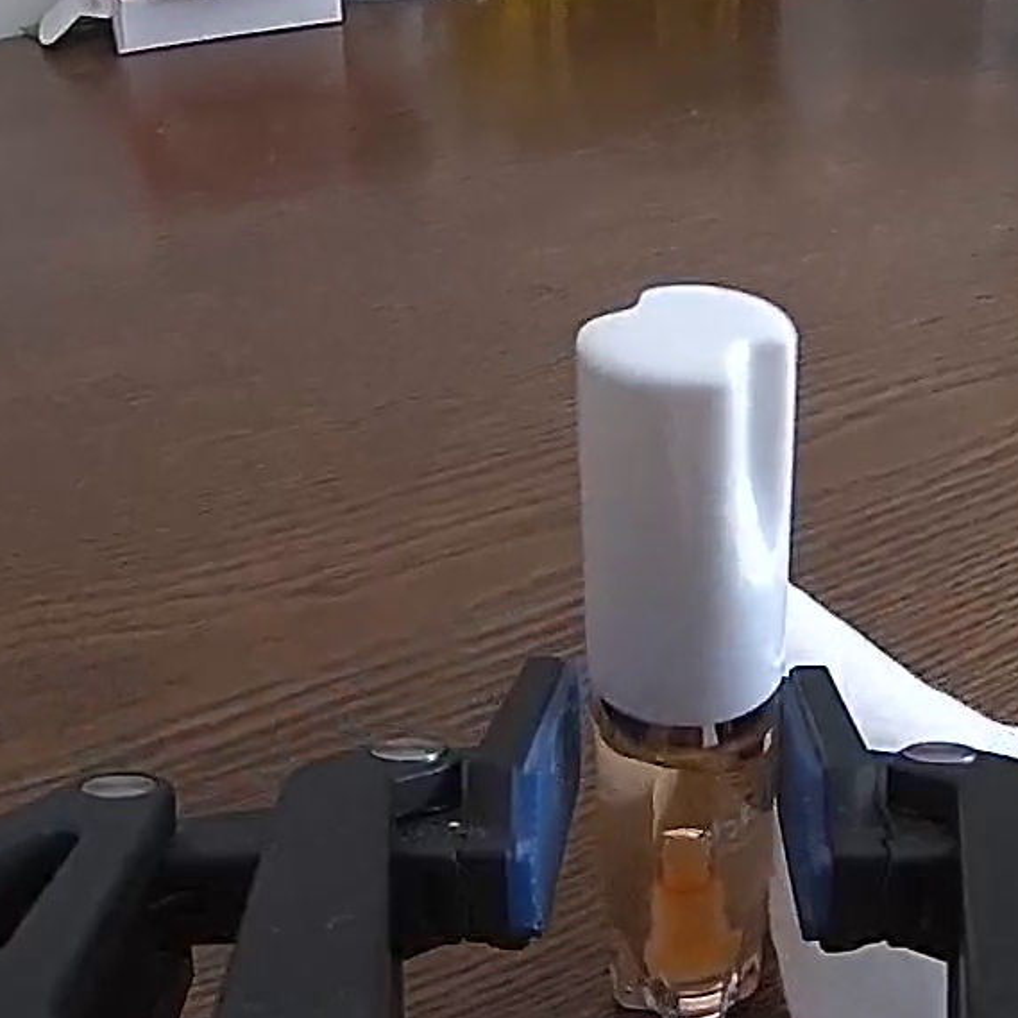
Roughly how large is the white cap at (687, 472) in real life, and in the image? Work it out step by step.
Real span ≈ 4.0 cm
Opposite edges: (687, 287), (687, 723)
Apparent span = 723 - 287 = 436 px
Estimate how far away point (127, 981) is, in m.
0.07
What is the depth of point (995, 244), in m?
0.42
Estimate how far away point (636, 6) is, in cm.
68.7
